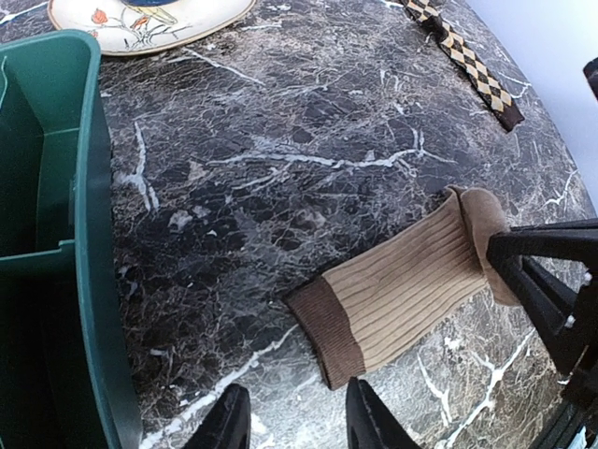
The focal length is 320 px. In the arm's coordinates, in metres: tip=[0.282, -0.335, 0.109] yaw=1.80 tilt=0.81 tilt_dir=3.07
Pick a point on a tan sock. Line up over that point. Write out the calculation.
Tan sock: pixel (364, 312)
Spot straight below the gripper: (248, 367)
Error right in the image: about 0.076 m
Error up in the image: about 0.032 m
Image right, in the arm's axes = (cos(yaw), sin(yaw)) = (cos(1.80), sin(1.80)) = (-0.227, 0.974)
Image up, in the arm's axes = (-sin(yaw), cos(yaw)) = (-0.974, -0.227)
Move = error right * image right + error up * image up = 0.076 * (-0.227, 0.974) + 0.032 * (-0.974, -0.227) = (-0.048, 0.067) m
Target = tip + move = (0.282, -0.335) + (-0.048, 0.067) = (0.234, -0.268) m
Distance to move = sqrt((-0.048)^2 + 0.067^2) = 0.082 m
Lined up before the move (within 0.02 m)? 0.082 >= 0.02, so no
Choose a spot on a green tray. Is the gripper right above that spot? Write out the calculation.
Green tray: pixel (67, 395)
Spot straight below the gripper: (248, 367)
Error right in the image: about -0.112 m
Error up in the image: about -0.026 m
Image right, in the arm's axes = (cos(yaw), sin(yaw)) = (cos(1.80), sin(1.80)) = (-0.227, 0.974)
Image up, in the arm's axes = (-sin(yaw), cos(yaw)) = (-0.974, -0.227)
Move = error right * image right + error up * image up = -0.112 * (-0.227, 0.974) + (-0.026) * (-0.974, -0.227) = (0.051, -0.103) m
Target = tip + move = (0.282, -0.335) + (0.051, -0.103) = (0.333, -0.438) m
Distance to move = sqrt(0.051^2 + (-0.103)^2) = 0.115 m
Lined up (within 0.02 m)? 0.115 >= 0.02, so no
